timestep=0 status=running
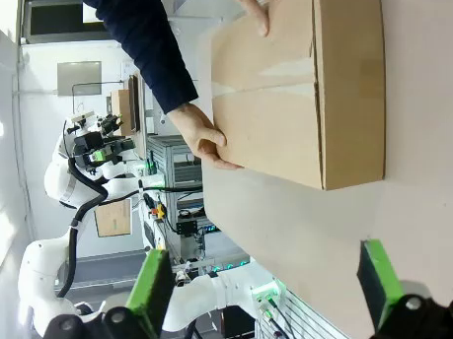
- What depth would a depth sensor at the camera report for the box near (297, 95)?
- 0.40 m.
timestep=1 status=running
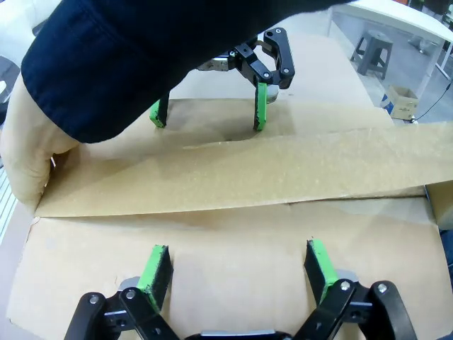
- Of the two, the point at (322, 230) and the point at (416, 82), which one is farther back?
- The point at (416, 82).
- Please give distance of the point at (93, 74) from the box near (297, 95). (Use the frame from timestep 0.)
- 5.56 m.
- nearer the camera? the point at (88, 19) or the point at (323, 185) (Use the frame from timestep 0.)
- The point at (323, 185).
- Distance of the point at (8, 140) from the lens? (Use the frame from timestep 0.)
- 4.40 m.
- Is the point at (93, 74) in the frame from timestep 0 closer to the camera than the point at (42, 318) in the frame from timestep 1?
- No.
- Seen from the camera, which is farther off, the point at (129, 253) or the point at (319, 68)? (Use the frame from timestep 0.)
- The point at (129, 253).
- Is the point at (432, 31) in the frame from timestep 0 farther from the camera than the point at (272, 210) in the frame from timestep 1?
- Yes.
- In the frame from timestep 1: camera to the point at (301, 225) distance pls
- 0.17 m.
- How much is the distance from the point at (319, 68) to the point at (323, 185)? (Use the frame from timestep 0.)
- 0.13 m.
